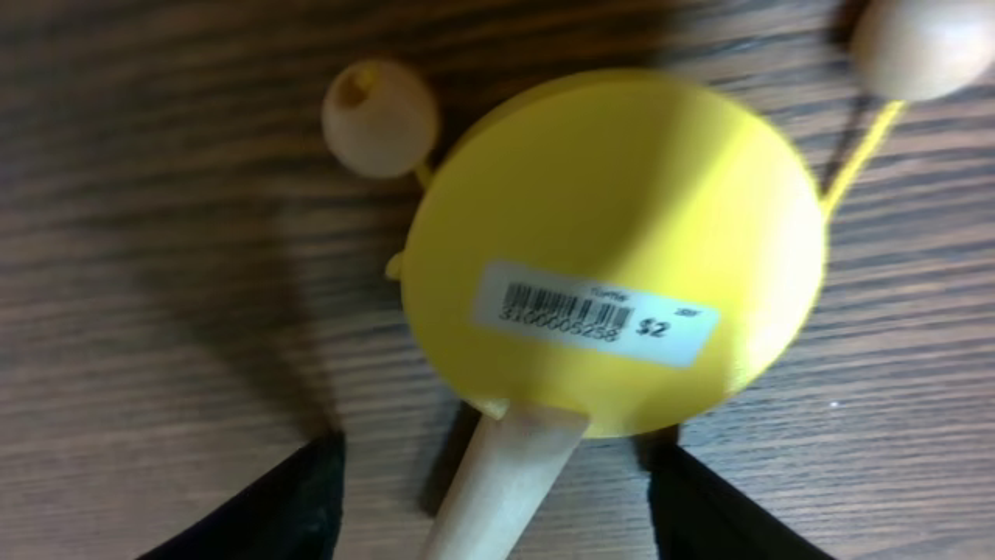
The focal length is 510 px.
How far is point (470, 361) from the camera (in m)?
0.066
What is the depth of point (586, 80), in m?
0.051
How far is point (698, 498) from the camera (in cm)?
7.3
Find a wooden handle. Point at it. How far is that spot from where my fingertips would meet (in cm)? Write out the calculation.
Where the fingertips would meet: at (494, 460), depth ≈ 9.5 cm
Wooden handle: at (523, 444), depth ≈ 7.2 cm
Forward = object depth - fingertip depth = 7.2 - 9.5 = -2.3 cm
Right of the fingertips ≈ 0.4 cm
Down from the fingertips ≈ -1.1 cm
Distance = √(forward² + right² + down²) = √((-2.3)² + 0.4² + (-1.1)²) = 2.6 cm
